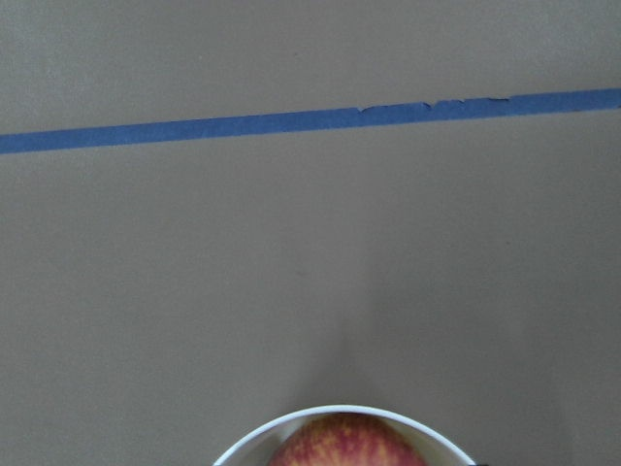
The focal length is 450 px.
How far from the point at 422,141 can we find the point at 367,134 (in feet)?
0.085

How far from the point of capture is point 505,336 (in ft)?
0.648

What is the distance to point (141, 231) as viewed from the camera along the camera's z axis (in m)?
0.215

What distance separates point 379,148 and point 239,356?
11.6 cm

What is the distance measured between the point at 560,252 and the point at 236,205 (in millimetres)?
148

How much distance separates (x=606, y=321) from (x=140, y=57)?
9.84 inches

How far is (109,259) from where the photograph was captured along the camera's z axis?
0.704 ft

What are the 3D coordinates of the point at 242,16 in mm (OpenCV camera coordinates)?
(-34, -108, 223)

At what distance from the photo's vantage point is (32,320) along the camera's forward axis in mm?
214

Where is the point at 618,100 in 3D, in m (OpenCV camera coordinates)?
(0.141, -0.062, 0.206)

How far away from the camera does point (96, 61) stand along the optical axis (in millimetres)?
226

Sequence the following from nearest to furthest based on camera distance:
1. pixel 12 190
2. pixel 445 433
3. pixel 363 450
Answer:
1. pixel 363 450
2. pixel 445 433
3. pixel 12 190

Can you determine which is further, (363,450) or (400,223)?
(400,223)

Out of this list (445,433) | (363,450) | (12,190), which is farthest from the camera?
(12,190)

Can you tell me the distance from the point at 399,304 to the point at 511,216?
6.5cm

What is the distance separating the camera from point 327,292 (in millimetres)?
205

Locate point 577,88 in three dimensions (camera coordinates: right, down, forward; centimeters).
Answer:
(12.3, -6.8, 20.8)

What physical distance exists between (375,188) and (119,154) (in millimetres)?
125

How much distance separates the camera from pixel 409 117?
0.694 feet

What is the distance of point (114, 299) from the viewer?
8.36 inches

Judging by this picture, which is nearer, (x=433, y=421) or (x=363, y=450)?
(x=363, y=450)

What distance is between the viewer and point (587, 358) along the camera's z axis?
7.64 inches

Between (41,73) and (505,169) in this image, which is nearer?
(505,169)
